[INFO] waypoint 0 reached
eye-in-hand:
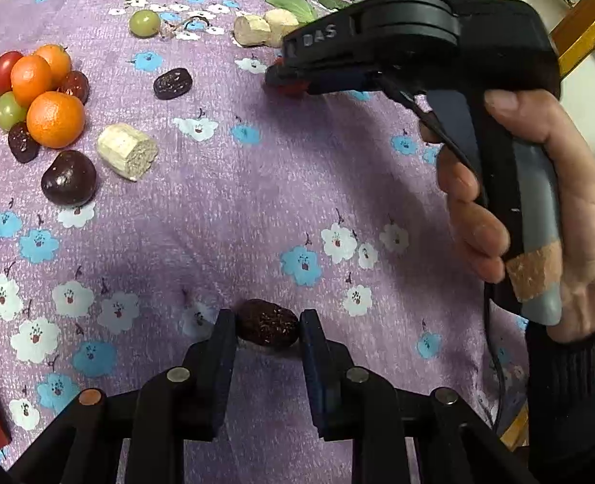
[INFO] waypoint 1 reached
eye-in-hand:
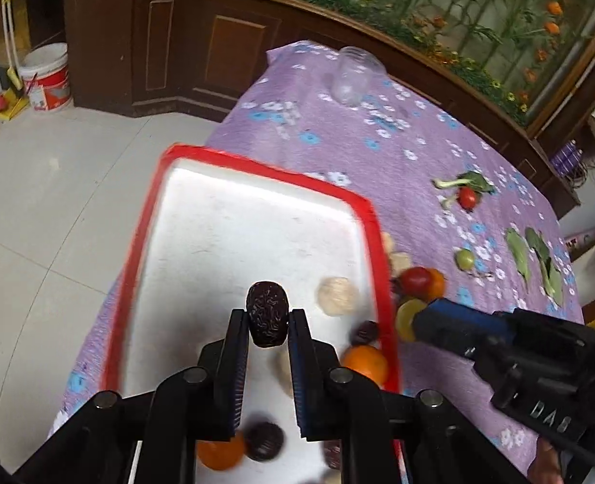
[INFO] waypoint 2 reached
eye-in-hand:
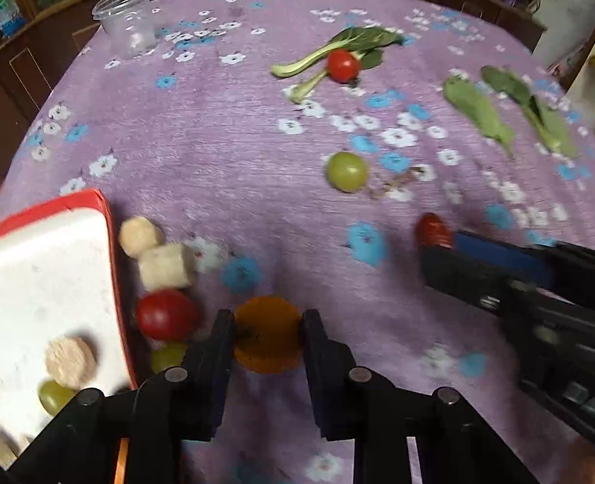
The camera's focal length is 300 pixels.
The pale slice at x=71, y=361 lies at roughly 0.117 m from the camera.
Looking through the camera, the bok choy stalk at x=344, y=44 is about 0.272 m away.
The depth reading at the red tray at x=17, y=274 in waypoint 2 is 0.144 m.
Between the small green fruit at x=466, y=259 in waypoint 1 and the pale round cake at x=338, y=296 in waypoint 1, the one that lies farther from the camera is the small green fruit.
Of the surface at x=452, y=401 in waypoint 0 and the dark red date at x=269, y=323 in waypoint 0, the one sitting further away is the dark red date at x=269, y=323 in waypoint 0.
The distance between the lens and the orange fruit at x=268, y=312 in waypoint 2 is 0.123 m.
